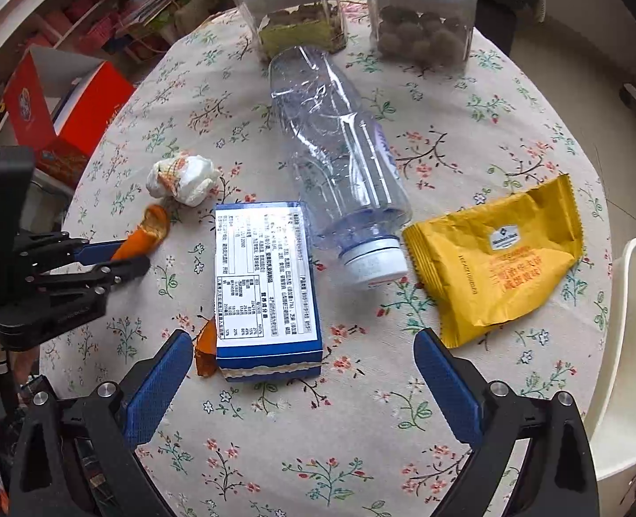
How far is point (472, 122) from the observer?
0.555ft

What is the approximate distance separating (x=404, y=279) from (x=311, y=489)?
154mm

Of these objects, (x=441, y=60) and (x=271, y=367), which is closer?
(x=271, y=367)

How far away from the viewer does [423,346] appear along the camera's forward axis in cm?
10.3

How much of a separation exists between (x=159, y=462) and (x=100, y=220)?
0.261 metres

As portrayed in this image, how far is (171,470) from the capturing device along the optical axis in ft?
0.510

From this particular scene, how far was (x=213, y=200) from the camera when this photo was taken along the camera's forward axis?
7.93 inches

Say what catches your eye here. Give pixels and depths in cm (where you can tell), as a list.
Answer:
- red box (70, 110)
- white chair (628, 358)
- blue-and-white carton (265, 287): 14.6 cm
- clear plastic bottle (340, 163)
- yellow wrapper (500, 265): 13.9 cm

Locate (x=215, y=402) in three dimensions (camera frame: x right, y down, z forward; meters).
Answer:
(-0.071, 0.102, 0.163)

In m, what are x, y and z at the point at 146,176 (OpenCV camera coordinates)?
(-0.172, -0.084, 0.228)

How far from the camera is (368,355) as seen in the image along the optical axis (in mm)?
152

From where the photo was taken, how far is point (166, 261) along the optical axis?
0.199 metres

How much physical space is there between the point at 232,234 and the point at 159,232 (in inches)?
3.86

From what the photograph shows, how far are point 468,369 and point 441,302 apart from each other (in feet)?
0.233

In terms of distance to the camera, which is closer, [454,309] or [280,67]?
[454,309]

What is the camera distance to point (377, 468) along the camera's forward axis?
0.132 metres

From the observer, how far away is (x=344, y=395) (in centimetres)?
14.9

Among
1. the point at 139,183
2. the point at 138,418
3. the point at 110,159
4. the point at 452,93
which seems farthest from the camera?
the point at 110,159
